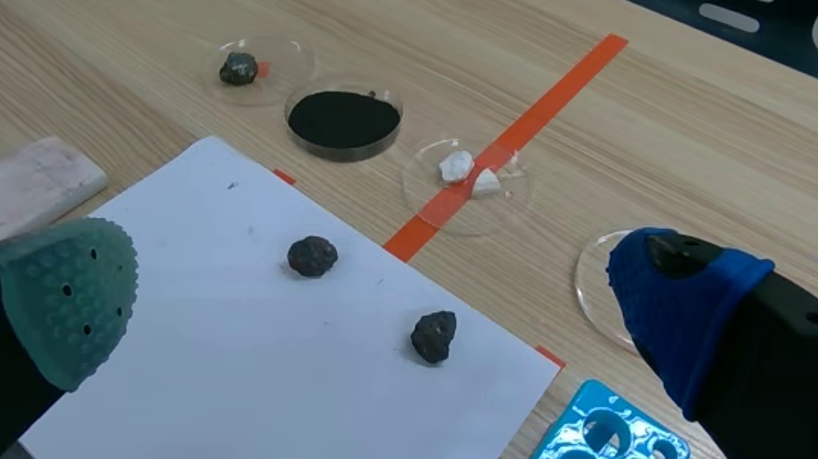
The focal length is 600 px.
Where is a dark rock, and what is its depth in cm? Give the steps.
Location: (432, 334)
Edge pixels: (424, 360), (440, 311)
Span in pixels = √((440 - 424)² + (360 - 311)²) = 52 px
Physical span ≈ 2.9 cm
Depth = focal length · physical span / span in pixels = 600 · 2.9 / 52 = 33.5 cm
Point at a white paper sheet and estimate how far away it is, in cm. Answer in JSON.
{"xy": [263, 449], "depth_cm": 30.4}
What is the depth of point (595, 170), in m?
0.44
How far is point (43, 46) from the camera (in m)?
0.50
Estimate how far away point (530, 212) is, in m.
0.41
